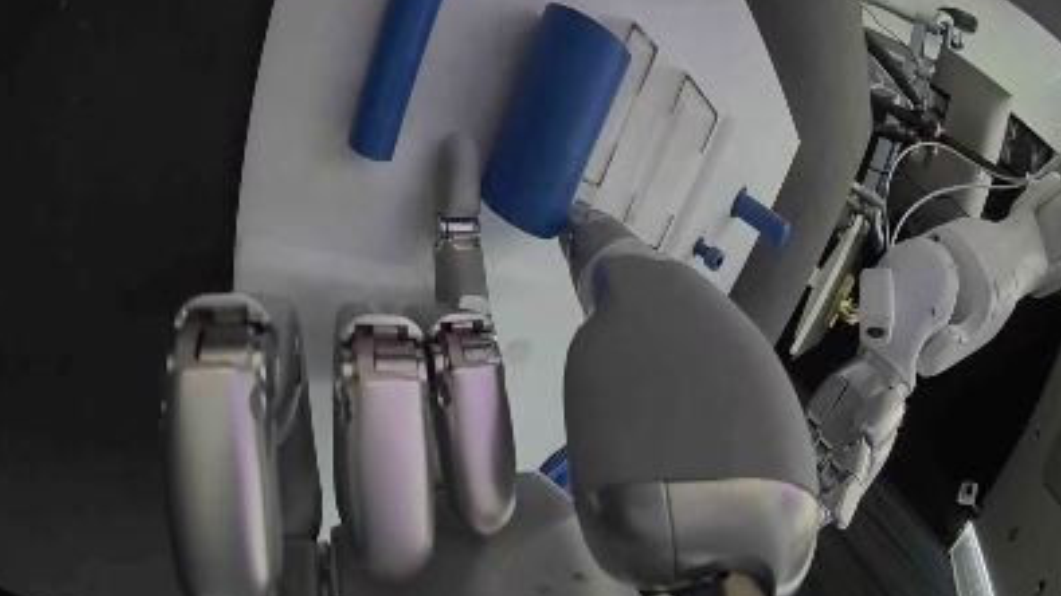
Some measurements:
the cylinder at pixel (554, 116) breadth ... 3.1 cm
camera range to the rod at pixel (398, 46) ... 8.9 cm
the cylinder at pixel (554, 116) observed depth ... 11.1 cm
